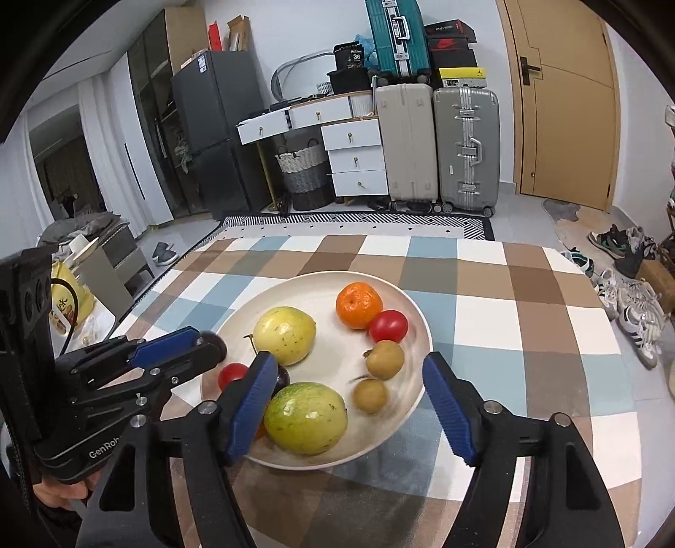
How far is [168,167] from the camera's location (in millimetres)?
2171

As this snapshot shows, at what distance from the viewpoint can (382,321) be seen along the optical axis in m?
0.23

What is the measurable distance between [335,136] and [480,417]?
1680 millimetres

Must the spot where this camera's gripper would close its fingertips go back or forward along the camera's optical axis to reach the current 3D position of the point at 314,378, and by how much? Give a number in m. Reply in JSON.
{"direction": "forward", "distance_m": 0.099}

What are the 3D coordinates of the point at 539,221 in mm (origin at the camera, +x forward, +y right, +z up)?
(1361, 1284, 482)

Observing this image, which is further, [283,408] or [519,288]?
[519,288]

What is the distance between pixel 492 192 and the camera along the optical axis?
4.441 feet

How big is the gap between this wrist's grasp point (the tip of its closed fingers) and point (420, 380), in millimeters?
84

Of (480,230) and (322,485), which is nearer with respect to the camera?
(322,485)

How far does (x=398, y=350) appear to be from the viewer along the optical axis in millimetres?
202

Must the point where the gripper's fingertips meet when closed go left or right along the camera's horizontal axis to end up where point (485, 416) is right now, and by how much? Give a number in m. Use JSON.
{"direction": "right", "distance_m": 0.043}

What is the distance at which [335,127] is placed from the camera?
1359mm

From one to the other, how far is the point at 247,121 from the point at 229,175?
54.3cm

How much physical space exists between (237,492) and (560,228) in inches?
76.15

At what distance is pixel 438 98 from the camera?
1079mm

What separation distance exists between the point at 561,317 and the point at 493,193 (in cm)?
146.4

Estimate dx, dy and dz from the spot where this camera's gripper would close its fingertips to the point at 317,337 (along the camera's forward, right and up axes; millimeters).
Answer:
(135, -35, -11)

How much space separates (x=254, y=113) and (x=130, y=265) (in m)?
1.48

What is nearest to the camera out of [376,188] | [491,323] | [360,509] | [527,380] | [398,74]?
[360,509]

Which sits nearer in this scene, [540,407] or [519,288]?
[540,407]

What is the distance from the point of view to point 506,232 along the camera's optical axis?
131.1cm

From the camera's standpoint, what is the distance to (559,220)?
1.33 metres

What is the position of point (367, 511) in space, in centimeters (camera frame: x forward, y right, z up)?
(13.3, 1.2, -15.3)

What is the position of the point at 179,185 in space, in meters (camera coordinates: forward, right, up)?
(2.315, -1.954, 1.222)

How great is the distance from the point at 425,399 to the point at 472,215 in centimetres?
160.8

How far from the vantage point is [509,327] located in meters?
0.23

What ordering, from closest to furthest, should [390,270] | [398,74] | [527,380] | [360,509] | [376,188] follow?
[360,509], [527,380], [390,270], [398,74], [376,188]
